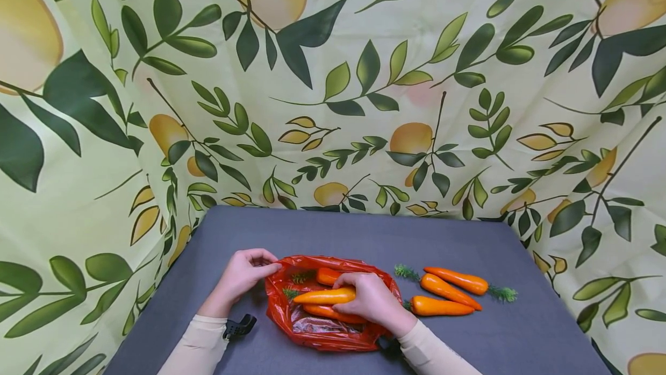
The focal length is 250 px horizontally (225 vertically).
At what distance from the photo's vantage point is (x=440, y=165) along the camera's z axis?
27.21 inches

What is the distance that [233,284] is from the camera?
1.586 feet

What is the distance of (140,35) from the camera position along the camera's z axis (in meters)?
0.462

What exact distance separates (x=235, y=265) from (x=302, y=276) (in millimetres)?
183

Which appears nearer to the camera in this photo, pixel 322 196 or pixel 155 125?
pixel 155 125

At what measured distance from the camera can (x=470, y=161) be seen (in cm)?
68.4

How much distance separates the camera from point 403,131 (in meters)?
0.602

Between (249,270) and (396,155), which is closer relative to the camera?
(249,270)

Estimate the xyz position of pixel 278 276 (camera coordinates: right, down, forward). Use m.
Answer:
(-0.123, 0.222, 0.561)

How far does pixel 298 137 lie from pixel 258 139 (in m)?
0.101

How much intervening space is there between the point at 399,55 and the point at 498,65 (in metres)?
0.198

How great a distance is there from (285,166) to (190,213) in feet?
0.938

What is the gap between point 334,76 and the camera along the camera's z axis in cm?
50.5

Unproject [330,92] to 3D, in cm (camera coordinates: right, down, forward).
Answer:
(-0.5, -22.7, 53.6)

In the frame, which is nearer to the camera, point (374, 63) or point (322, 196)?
point (374, 63)

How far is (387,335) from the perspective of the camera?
498mm

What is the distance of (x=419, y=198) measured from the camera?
78.7 centimetres

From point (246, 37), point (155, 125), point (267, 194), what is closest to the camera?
point (246, 37)

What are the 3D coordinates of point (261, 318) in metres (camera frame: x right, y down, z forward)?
(-0.160, 0.325, 0.556)

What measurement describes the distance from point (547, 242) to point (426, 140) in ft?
1.435

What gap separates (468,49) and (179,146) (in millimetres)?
679

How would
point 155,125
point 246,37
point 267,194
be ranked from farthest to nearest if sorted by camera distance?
1. point 267,194
2. point 155,125
3. point 246,37

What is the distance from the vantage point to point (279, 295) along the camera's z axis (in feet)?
1.719
